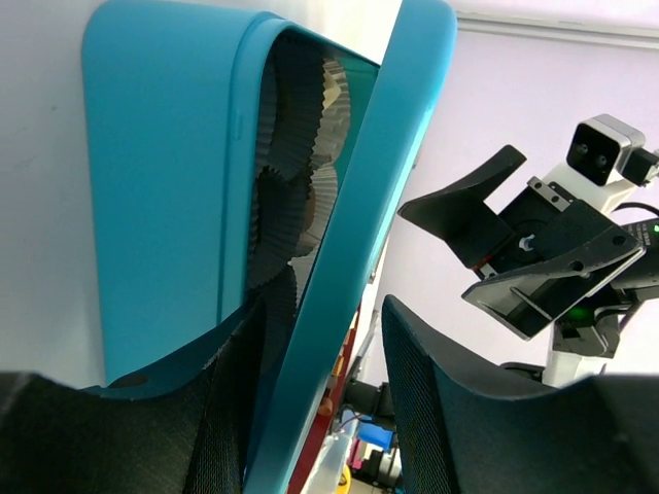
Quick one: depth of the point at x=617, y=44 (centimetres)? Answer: 78.0
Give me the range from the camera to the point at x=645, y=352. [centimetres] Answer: 84.8
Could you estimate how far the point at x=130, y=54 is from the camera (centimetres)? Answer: 11.9
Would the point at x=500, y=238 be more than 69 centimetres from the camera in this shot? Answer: no
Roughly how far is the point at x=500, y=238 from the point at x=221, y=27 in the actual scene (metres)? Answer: 0.302
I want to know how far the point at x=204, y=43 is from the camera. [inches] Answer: 4.5
